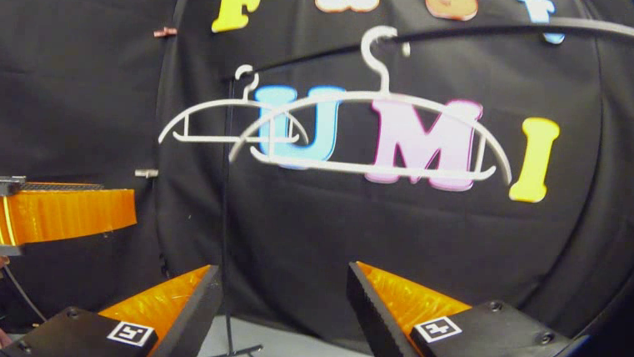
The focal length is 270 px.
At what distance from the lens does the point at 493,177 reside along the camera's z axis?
704 mm

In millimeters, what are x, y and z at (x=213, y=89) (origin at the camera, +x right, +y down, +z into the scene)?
(-388, -379, 904)

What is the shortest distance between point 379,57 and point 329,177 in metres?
0.461

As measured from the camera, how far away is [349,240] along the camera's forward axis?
86.4cm

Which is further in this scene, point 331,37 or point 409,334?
point 331,37

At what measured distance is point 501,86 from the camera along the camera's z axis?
653 millimetres

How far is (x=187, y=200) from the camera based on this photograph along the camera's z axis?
101.9cm

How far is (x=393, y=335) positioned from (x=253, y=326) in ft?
3.728

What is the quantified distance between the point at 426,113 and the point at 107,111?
1120mm

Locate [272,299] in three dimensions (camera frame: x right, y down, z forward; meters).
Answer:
(-0.161, 0.571, 0.986)

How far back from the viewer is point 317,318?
37.14 inches

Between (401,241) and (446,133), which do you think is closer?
(446,133)

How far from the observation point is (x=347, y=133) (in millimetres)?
812

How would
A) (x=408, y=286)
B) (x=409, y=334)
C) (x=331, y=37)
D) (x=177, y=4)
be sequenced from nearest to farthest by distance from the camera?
(x=409, y=334)
(x=408, y=286)
(x=331, y=37)
(x=177, y=4)

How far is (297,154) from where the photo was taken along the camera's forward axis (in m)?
0.870

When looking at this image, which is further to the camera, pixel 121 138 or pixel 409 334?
pixel 121 138

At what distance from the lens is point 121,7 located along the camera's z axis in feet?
2.143

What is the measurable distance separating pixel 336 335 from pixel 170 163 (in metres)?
1.083

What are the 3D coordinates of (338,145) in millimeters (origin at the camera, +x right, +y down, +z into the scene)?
(69, -115, 827)

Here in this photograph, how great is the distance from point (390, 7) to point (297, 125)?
568 mm

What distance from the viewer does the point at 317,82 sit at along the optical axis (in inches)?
31.82

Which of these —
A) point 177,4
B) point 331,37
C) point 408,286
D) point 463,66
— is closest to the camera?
point 408,286

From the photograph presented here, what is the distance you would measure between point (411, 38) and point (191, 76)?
94.7 cm
